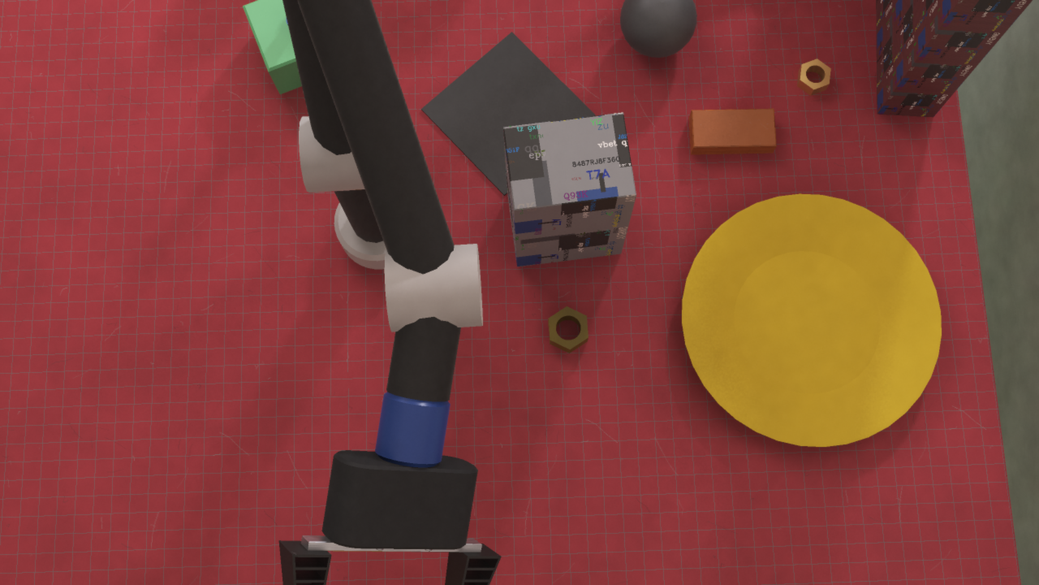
Query: The ball @ (x=658, y=25) is how far from the camera? (Unit: centimetres)
Result: 102.5 cm
Query: Distance of the plate @ (x=811, y=320) relative to the ball @ (x=658, y=25)? (Unit: centimetres)
Result: 28.1 cm
Query: depth of the tile @ (x=500, y=103)
(Unit: centimetres)
Result: 107.1 cm
Query: Camera-to-plate @ (x=811, y=320) range? (Unit: centimetres)
Result: 102.0 cm
Query: distance from camera to the spot at (x=757, y=420)? (Unit: centimetres)
Result: 98.7 cm
